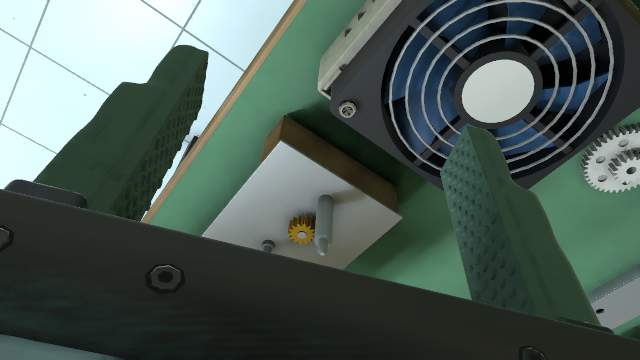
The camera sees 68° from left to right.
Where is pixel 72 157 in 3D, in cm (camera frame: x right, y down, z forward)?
(-4.6, -0.4, 8.9)

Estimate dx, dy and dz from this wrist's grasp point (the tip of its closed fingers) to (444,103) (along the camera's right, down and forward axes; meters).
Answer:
(0.061, -0.020, 0.099)

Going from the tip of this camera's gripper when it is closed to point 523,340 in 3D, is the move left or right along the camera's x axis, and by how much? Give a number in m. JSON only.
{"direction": "right", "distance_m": 0.025}

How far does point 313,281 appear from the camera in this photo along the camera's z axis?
6.5 cm

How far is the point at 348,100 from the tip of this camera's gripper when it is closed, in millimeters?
91

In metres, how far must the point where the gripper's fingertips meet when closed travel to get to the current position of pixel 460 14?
0.10

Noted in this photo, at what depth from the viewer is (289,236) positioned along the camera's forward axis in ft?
1.11

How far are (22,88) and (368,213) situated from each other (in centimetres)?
123.8

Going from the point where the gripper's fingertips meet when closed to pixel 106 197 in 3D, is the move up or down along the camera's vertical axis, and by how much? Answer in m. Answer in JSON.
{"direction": "down", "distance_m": 0.023}

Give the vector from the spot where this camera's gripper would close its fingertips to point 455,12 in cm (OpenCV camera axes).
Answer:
(5.9, -5.8, 7.1)

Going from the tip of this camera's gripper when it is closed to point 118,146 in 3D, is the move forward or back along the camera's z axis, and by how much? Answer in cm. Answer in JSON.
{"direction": "back", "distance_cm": 5.7}

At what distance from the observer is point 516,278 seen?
10.2cm

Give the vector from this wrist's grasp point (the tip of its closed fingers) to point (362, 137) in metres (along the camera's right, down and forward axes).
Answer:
(0.025, -0.009, 0.178)

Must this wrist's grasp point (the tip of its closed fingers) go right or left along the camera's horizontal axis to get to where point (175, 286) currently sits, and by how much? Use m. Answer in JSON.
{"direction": "left", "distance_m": 0.022}

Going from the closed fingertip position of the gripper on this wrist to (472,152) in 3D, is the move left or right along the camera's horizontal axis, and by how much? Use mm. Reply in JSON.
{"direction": "right", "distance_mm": 41}

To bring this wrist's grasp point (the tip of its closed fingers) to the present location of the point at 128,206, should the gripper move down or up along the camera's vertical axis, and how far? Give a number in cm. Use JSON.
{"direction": "down", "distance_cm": 2.5}

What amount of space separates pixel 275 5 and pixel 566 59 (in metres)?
0.91

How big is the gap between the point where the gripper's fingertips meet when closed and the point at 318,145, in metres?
0.17

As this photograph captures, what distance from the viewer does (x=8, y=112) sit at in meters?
1.28
